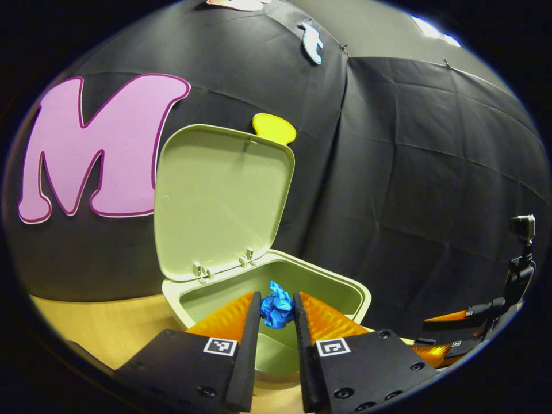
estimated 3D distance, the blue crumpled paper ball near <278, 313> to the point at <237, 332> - 0.047 m
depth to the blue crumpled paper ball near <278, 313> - 0.110 m
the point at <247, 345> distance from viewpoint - 0.060 m
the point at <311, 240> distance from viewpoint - 0.781 m
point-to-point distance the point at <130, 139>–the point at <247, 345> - 0.351 m
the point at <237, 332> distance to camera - 0.070 m
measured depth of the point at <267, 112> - 0.407 m
